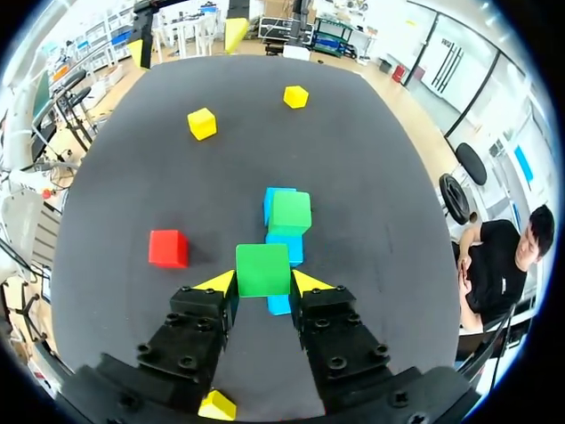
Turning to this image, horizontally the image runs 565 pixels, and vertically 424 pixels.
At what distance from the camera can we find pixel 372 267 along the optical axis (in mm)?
197

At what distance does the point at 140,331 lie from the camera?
121 mm

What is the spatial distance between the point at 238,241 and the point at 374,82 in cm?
339.5

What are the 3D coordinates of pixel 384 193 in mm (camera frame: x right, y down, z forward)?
(151, -25, 248)

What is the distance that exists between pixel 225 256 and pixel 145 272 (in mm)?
92

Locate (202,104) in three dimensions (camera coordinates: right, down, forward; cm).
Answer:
(-13.7, -18.6, 26.6)

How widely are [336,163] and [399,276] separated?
0.581 ft

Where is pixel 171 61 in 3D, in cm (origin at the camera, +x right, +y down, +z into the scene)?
(-32.2, -44.5, 34.7)

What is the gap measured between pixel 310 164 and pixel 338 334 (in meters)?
0.216

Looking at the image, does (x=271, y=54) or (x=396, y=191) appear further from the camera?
(x=271, y=54)

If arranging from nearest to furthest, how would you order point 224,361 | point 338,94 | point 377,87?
point 224,361 → point 338,94 → point 377,87

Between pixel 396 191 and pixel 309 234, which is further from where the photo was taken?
pixel 396 191

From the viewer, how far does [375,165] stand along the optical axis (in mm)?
269

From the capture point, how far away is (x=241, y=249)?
0.099m

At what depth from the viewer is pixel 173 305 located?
6.2 centimetres

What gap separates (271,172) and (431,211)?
0.282 meters

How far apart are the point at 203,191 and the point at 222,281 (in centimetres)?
14.2

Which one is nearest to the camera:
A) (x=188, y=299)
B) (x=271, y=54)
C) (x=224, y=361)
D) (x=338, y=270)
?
(x=188, y=299)

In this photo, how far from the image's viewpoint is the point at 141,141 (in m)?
0.215

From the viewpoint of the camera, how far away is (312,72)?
0.390 m

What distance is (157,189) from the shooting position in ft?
0.626

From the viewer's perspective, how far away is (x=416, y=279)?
0.199m

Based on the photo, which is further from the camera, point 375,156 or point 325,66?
point 325,66
